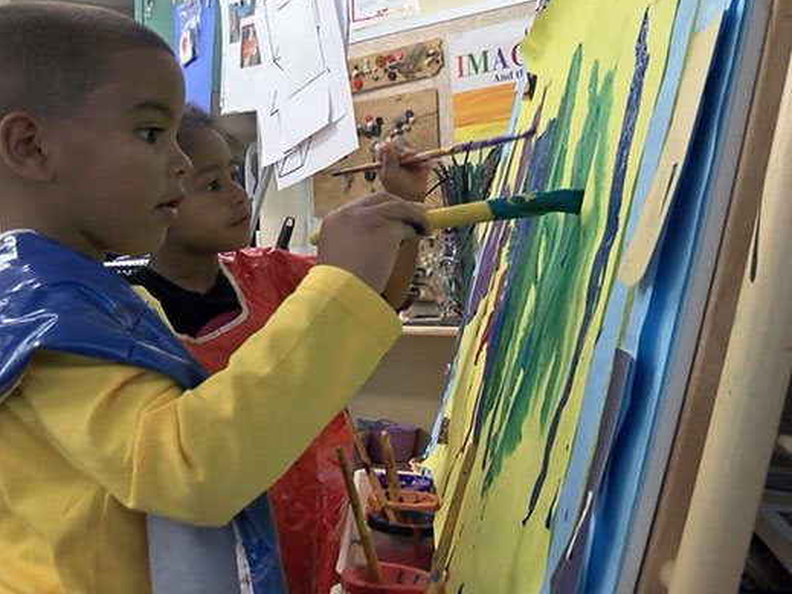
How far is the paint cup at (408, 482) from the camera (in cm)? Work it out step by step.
Edges: (377, 478), (433, 483)
Real size across the view ≈ 6.6 cm
Apparent size = √((433 − 377)² + (483 − 478)²) = 56 px
Focal length ≈ 940 px
Depth = focal length × real size / apparent size = 940 × 6.6 / 56 = 110.8 cm
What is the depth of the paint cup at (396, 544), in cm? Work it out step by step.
Edges: (368, 525), (432, 525)
Real size across the view ≈ 5.9 cm
Apparent size = 432 − 368 = 64 px
Depth = focal length × real size / apparent size = 940 × 5.9 / 64 = 86.7 cm
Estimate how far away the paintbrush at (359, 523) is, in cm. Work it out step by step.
Edges: (341, 448), (376, 584)
Real size across the view ≈ 11.2 cm
Apparent size = √((376 − 341)² + (584 − 448)²) = 140 px
Depth = focal length × real size / apparent size = 940 × 11.2 / 140 = 75.2 cm
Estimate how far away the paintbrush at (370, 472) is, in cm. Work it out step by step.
Edges: (344, 409), (392, 522)
Real size across the view ≈ 12.0 cm
Apparent size = √((392 − 344)² + (522 − 409)²) = 123 px
Depth = focal length × real size / apparent size = 940 × 12.0 / 123 = 91.7 cm
